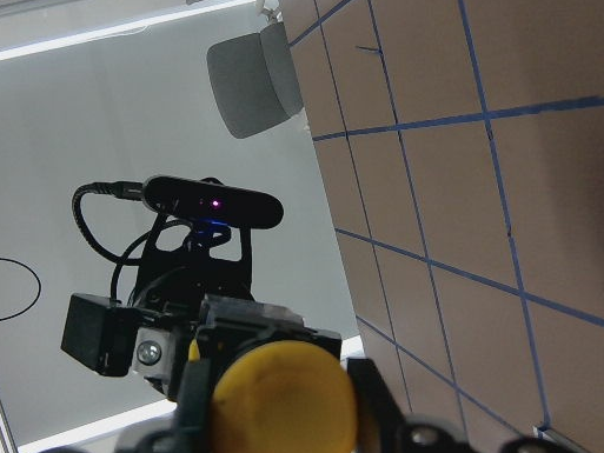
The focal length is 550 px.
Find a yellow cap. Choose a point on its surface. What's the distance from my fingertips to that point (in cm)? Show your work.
Where the fingertips would meet: at (279, 392), depth ≈ 16.0 cm
Yellow cap: at (281, 404), depth ≈ 13.4 cm
Forward = object depth − fingertip depth = 13.4 − 16.0 = -2.6 cm
Right of the fingertips ≈ -0.1 cm
Down from the fingertips ≈ -0.7 cm
Distance = √(forward² + right² + down²) = √((-2.6)² + (-0.1)² + (-0.7)²) = 2.7 cm
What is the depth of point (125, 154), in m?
2.393
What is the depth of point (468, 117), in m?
0.724
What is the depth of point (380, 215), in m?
1.096
